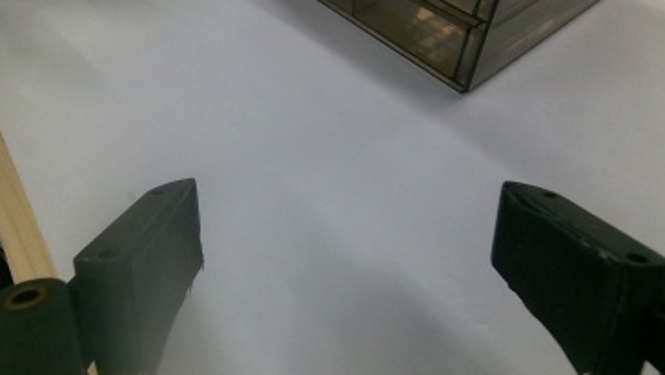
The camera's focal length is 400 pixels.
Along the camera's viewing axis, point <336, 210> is 16 centimetres out.
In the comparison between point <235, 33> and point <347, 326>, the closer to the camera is point <347, 326>.
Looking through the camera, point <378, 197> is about 16 centimetres away.
